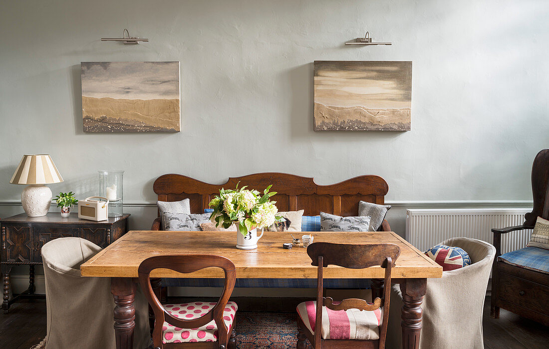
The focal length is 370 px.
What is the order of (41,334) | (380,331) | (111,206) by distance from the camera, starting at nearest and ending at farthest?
(380,331)
(41,334)
(111,206)

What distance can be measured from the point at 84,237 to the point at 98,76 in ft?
5.11

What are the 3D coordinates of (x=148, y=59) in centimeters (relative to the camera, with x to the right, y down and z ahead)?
(-125, -114, 363)

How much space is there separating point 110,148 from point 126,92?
58 centimetres

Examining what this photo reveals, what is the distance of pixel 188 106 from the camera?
3.66 m

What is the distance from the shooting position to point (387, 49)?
362 cm

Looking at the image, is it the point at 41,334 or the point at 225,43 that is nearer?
the point at 41,334

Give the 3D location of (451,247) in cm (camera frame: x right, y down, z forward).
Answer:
(126, 52, 261)

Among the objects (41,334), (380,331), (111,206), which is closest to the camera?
(380,331)

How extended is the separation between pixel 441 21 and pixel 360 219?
2135 mm

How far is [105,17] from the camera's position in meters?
3.62

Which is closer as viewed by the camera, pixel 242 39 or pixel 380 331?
pixel 380 331

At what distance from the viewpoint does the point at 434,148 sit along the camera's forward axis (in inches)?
146

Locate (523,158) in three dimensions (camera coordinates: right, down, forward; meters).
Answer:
(2.54, -0.16, 3.74)

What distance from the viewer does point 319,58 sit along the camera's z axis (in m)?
3.63

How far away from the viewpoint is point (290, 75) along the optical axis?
12.0 feet

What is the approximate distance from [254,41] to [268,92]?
513 millimetres

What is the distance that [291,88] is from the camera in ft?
12.0

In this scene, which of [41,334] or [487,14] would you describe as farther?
[487,14]

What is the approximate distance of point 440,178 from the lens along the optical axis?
373 cm

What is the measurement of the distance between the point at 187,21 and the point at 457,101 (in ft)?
9.19

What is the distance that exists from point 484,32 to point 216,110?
9.10ft

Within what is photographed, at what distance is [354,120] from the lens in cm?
361
